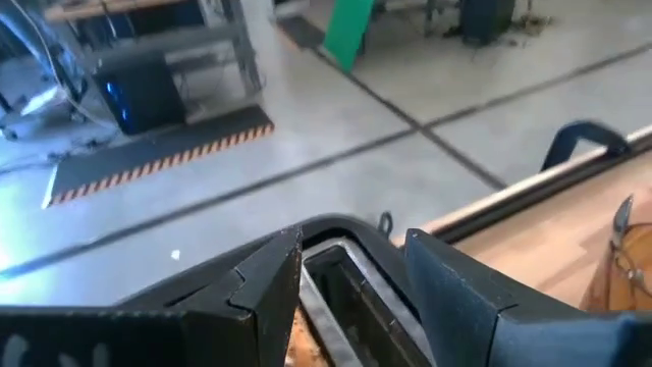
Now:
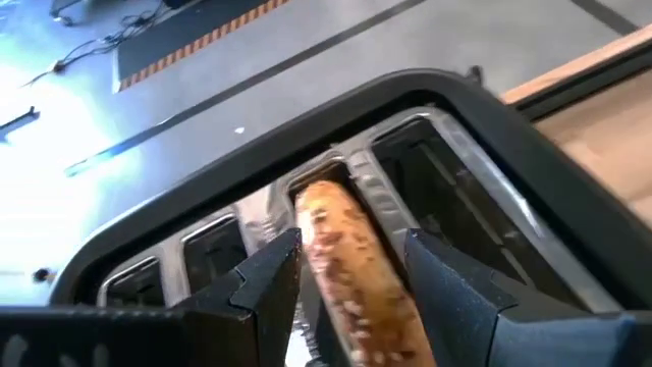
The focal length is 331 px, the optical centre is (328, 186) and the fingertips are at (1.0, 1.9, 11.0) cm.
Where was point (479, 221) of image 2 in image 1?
[386, 331]
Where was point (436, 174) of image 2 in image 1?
[350, 287]
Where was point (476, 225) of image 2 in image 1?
[385, 335]
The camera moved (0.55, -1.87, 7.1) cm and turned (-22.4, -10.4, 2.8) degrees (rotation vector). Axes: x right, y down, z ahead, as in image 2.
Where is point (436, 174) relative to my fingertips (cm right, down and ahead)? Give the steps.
Same point in image 1: (350, 287)
Lens distortion: small
Corrected for the turn = (350, 287) rotated by (22.4, 10.4, -2.8) degrees = (412, 153)
Shift in x = 412 - 436 = -24 px
Pixels from centre = 412 - 328 = 84 px
Depth = (focal length * move right - pixels from centre * move ahead) / shift = (331 * 0.55 - 84 * 7.1) / (-24) = (182.05 - 596.4) / (-24) = -414.35 / (-24) = 17.3 cm
Right of the camera = (x - centre x) * depth / focal length = (436 - 328) * 17.3 / 331 = 5.6 cm
Down from the camera = (y - centre y) * depth / focal length = (174 - 186) * 17.3 / 331 = -0.6 cm
From the fingertips = (right, down, depth) - fingertips = (5.6, -0.6, 17.3) - (1.0, 1.9, 11.0) = (4.6, -2.5, 6.3) cm
Would the fingertips close on that exact spot? no
